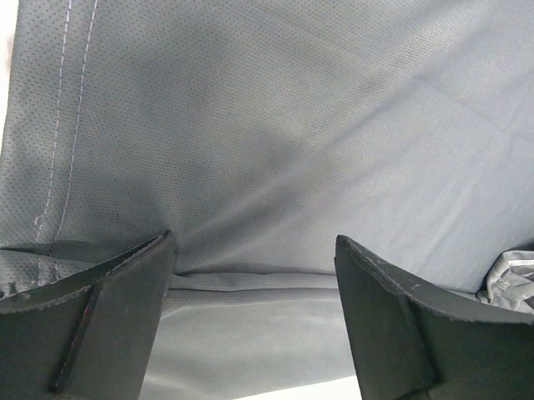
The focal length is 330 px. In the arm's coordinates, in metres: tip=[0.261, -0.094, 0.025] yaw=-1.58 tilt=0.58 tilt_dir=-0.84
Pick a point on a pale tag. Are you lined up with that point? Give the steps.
Pale tag: pixel (523, 262)
Going straight down, the gripper lands at: (238, 221)
Gap right in the image ~ 0.293 m
Gap up in the image ~ -0.118 m
Image right, in the arm's axes = (cos(yaw), sin(yaw)) = (cos(-1.58), sin(-1.58)) = (-0.009, -1.000)
Image up, in the arm's axes = (-sin(yaw), cos(yaw)) = (1.000, -0.009)
Move = gap right * image right + gap up * image up = 0.293 * (-0.009, -1.000) + (-0.118) * (1.000, -0.009) = (-0.121, -0.292) m
Goal = tip + move = (0.261, -0.094) + (-0.121, -0.292) = (0.140, -0.386) m
Distance to move = sqrt((-0.121)**2 + (-0.292)**2) = 0.316 m
Lined up (within 0.02 m)? 0.316 >= 0.02, so no
